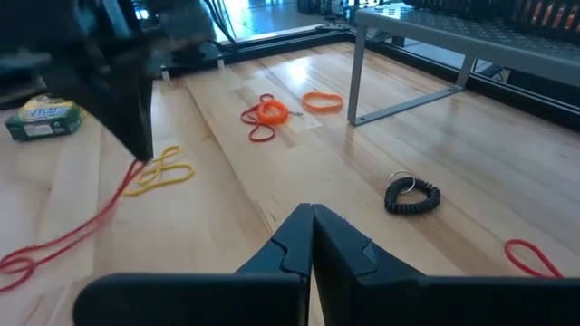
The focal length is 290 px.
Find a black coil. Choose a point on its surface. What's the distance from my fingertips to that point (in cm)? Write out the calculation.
Where the fingertips would meet: pixel (316, 214), depth ≈ 10.9 cm
Black coil: pixel (421, 207), depth ≈ 25.5 cm
Forward = object depth - fingertip depth = 25.5 - 10.9 = 14.6 cm
Right of the fingertips ≈ 10.6 cm
Down from the fingertips ≈ 1.9 cm
Total distance = √(forward² + right² + down²) = √(14.6² + 10.6² + 1.9²) = 18.1 cm
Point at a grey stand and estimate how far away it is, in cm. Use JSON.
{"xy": [357, 120], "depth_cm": 39.0}
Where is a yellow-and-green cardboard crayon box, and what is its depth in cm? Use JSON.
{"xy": [49, 117], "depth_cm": 39.3}
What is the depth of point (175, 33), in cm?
20.7
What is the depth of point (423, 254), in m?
0.227
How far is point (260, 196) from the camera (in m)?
0.288
